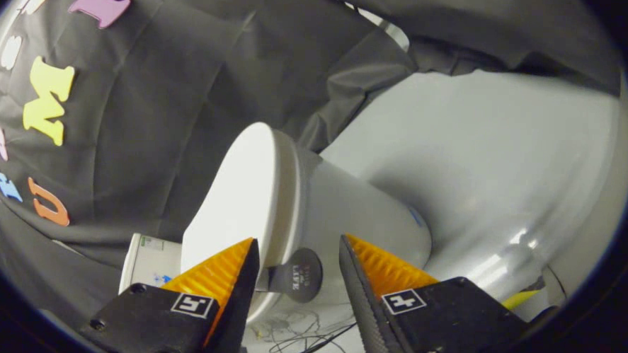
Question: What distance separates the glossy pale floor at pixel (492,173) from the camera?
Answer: Around 38.5 cm.

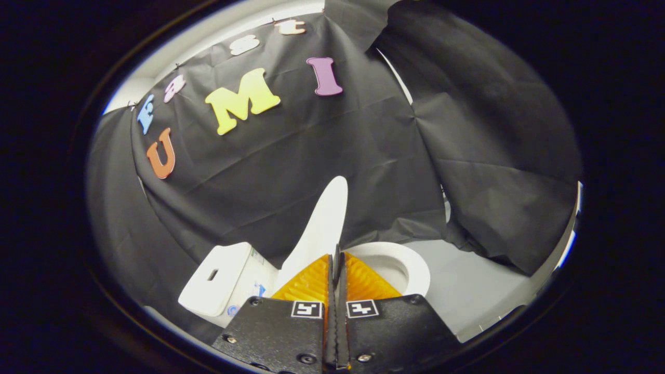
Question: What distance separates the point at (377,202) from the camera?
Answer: Around 104.3 cm.

